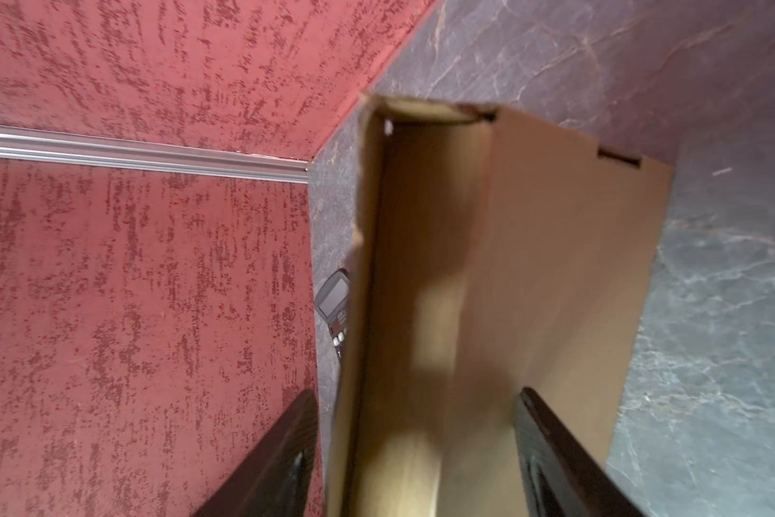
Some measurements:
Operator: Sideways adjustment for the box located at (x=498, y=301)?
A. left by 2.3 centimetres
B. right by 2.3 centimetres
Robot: B.
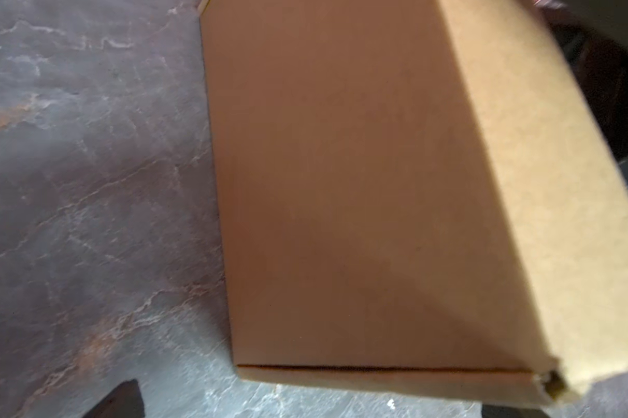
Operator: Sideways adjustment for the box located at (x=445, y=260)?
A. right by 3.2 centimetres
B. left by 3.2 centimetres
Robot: A.
